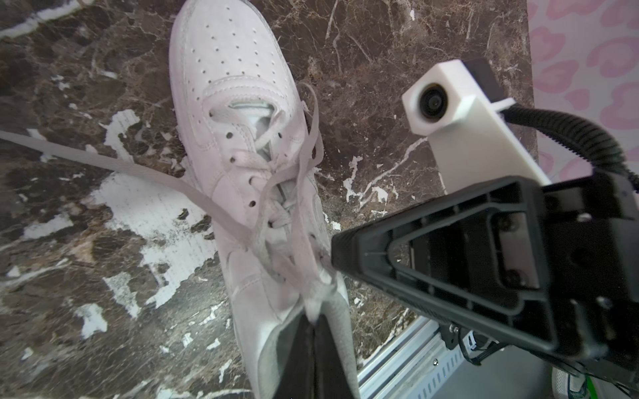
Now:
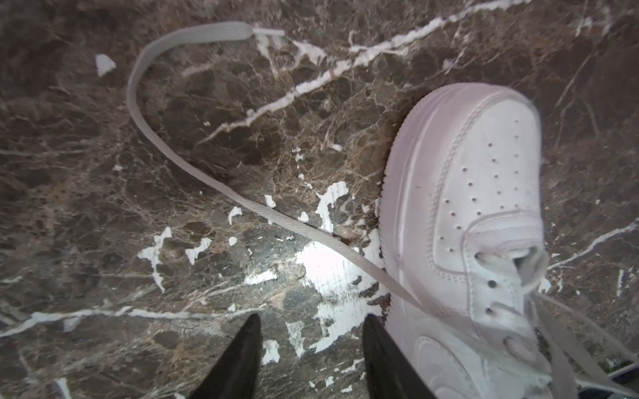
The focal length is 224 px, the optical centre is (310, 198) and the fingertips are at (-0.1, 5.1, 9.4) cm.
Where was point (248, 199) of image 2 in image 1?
[4, 131]
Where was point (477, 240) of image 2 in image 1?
[209, 102]
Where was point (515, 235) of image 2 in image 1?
[240, 92]
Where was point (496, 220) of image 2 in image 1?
[221, 82]
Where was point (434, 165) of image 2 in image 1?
[176, 57]
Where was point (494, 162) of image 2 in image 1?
[213, 38]
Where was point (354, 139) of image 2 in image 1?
[129, 66]
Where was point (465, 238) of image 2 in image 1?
[203, 104]
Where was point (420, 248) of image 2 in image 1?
[190, 137]
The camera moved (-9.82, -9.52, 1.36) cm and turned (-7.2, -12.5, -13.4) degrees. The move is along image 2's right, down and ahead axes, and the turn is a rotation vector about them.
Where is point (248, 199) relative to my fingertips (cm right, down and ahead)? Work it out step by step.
In image 1: (4, 131)
Lens distortion: small
Without the rotation = (4, 131) rotated by (7.2, 12.5, 13.4) degrees = (122, 64)
Parallax in y = 64 - 199 = -135 px
Pixels from centre = 64 - 198 = -134 px
Depth = (focal length * move down - pixels from centre * move ahead) / parallax = (224 * (-9.52) - (-134) * 1.36) / (-135) = (-2132.48 - (-182.24)) / (-135) = -1950.24 / (-135) = 14.4 cm
Right of the camera = (x - centre x) * depth / focal length = (248 - 310) * 14.4 / 224 = -4.0 cm
Down from the camera = (y - centre y) * depth / focal length = (199 - 198) * 14.4 / 224 = 0.1 cm
From the fingertips = (right, down, depth) - fingertips = (-4.0, 0.1, 14.4) - (-0.1, 5.1, 9.4) = (-3.9, -5.0, 5.0) cm
Between the fingers? no
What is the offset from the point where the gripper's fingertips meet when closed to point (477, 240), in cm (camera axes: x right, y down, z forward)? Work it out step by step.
In image 1: (209, 102)
Lens distortion: small
Without the rotation = (209, 102) rotated by (7.2, 12.5, 13.4) degrees = (286, 58)
Parallax in x = 286 - 477 = -191 px
Pixels from centre = 286 - 310 = -24 px
Depth = (focal length * move right - pixels from centre * move ahead) / parallax = (224 * (-9.82) - (-24) * 1.36) / (-191) = (-2199.68 - (-32.64)) / (-191) = -2167.04 / (-191) = 11.3 cm
Right of the camera = (x - centre x) * depth / focal length = (477 - 310) * 11.3 / 224 = 8.4 cm
Down from the camera = (y - centre y) * depth / focal length = (240 - 198) * 11.3 / 224 = 2.1 cm
From the fingertips = (right, down, depth) - fingertips = (8.4, 2.1, 11.3) - (-0.1, 5.1, 9.4) = (8.5, -3.0, 1.9) cm
Between the fingers? no
